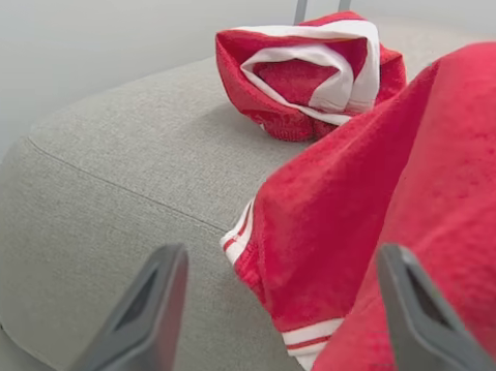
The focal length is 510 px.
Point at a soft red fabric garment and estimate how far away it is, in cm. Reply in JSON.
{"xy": [305, 60], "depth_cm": 38.1}
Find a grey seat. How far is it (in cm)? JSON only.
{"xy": [136, 171], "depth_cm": 40.6}
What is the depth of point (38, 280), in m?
0.448
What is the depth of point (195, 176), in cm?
39.9
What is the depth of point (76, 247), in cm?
41.1
